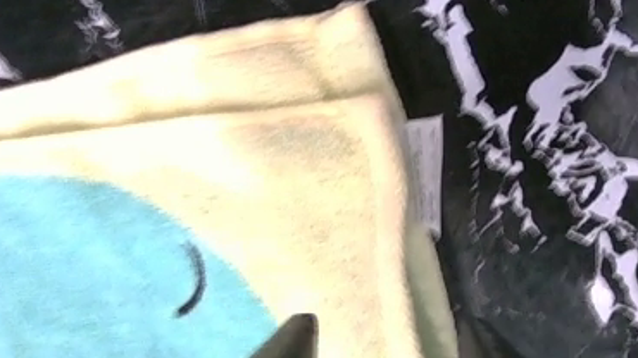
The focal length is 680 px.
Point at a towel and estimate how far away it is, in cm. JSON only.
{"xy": [75, 246], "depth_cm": 22.1}
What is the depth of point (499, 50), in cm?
18.7
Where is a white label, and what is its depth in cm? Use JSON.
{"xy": [425, 133], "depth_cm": 19.8}
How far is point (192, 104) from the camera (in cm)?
20.0
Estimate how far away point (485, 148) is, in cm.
19.7
